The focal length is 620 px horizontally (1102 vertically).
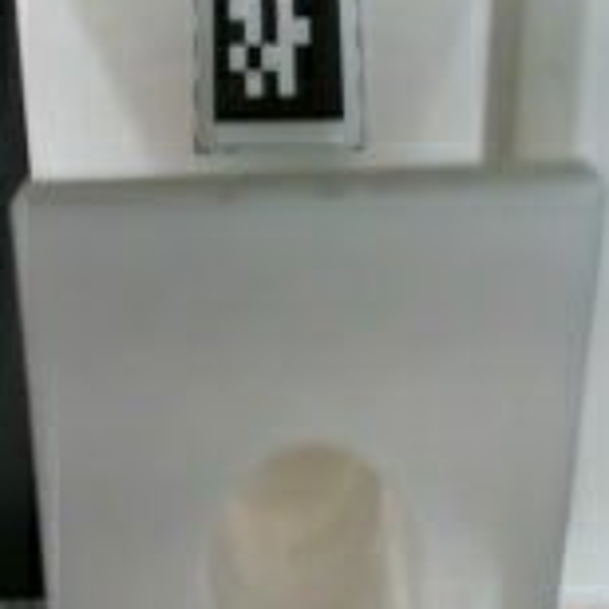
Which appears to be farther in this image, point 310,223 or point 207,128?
point 207,128

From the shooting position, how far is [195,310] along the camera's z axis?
0.053 metres

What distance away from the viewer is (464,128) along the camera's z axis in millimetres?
107

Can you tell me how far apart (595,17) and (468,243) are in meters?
0.048

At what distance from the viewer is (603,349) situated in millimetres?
102

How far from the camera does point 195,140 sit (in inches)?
3.85

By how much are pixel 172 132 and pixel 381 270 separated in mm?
57

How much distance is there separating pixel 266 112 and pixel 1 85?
5.2 cm

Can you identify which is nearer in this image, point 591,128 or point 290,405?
point 290,405

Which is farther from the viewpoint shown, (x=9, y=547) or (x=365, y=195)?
(x=9, y=547)

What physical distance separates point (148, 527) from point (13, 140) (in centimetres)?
7.6

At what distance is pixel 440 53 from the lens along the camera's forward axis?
10.5 centimetres

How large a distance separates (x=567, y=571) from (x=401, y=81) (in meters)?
0.055

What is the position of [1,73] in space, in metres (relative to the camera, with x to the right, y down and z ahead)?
(-0.056, -0.024, 0.112)

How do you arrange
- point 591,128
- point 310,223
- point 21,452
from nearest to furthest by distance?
1. point 310,223
2. point 591,128
3. point 21,452

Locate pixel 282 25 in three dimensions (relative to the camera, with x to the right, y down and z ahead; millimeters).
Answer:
(-3, -25, 99)

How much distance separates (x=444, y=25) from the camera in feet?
0.343

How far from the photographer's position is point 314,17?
100 mm

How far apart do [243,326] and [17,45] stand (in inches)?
3.11

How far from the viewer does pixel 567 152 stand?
98mm

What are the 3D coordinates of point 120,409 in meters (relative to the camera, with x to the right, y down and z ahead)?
(-0.016, 0.005, 0.054)

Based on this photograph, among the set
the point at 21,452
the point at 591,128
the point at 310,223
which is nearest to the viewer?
the point at 310,223

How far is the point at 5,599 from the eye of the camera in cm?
13.5
